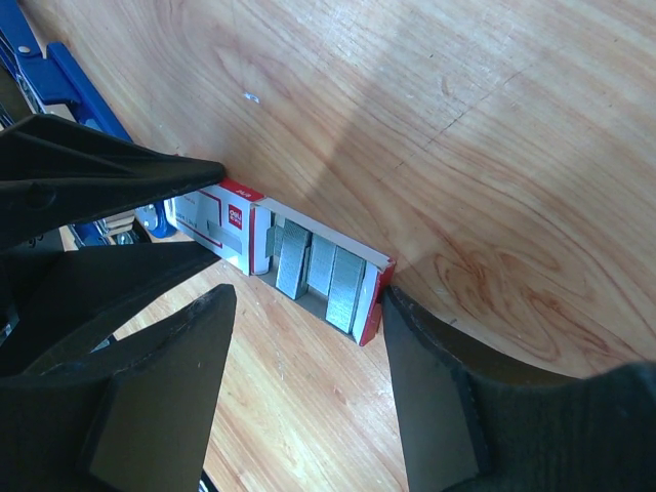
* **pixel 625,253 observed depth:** 3.8 in
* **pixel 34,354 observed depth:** 5.7 in
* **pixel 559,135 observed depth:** 3.9 in
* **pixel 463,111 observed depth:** 4.4 in
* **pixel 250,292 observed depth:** 8.5 in
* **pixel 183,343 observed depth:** 3.8 in
